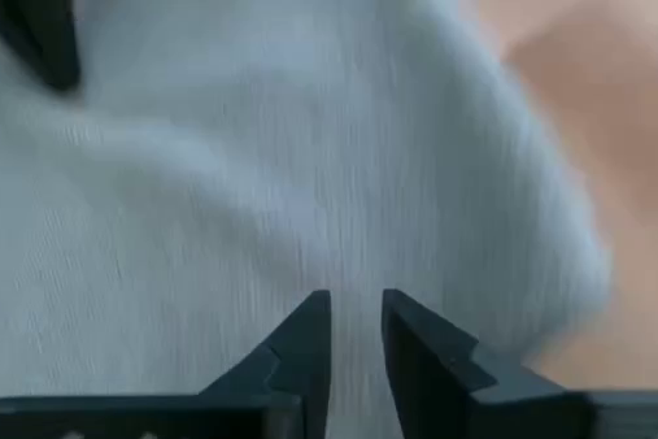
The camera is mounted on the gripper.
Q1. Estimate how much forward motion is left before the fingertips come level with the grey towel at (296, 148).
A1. About 6.0 centimeters.

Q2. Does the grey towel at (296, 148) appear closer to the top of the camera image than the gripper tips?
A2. Yes.

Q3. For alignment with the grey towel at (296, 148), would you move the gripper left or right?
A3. Should be left.

